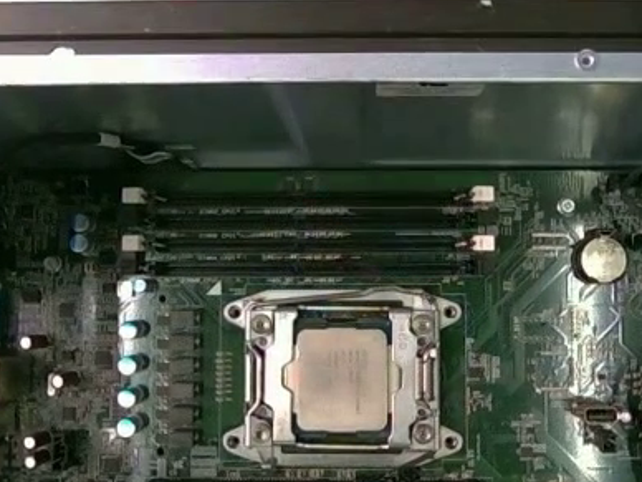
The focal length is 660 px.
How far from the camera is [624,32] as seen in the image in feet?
0.457

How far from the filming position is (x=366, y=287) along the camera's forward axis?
0.938 feet

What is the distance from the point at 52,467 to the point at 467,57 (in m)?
0.248

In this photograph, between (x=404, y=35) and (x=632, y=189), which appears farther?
(x=632, y=189)

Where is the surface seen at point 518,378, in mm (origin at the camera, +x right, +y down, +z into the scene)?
(86, 60, 281)

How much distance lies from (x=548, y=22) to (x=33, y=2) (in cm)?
11.3

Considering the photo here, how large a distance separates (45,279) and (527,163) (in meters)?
0.218

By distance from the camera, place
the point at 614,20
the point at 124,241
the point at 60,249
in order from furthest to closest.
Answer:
the point at 60,249 → the point at 124,241 → the point at 614,20

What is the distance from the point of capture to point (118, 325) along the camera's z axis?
290 millimetres

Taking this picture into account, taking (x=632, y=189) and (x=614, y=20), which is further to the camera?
(x=632, y=189)

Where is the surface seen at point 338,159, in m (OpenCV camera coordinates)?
(0.007, -0.033, 0.269)

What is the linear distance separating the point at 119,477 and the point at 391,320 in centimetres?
13.6

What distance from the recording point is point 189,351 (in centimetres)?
28.7

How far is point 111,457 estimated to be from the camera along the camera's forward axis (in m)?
0.288

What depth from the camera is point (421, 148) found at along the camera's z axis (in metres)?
0.250

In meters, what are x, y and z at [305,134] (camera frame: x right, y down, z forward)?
(-0.005, -0.037, 0.234)

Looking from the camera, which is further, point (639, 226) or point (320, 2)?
point (639, 226)

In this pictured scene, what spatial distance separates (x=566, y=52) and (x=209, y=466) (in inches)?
8.83

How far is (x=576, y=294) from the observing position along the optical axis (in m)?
0.282

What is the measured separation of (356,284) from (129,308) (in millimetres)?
100

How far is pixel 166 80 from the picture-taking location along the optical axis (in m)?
0.145

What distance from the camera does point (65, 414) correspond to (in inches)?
11.41

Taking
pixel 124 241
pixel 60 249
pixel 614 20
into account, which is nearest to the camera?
pixel 614 20
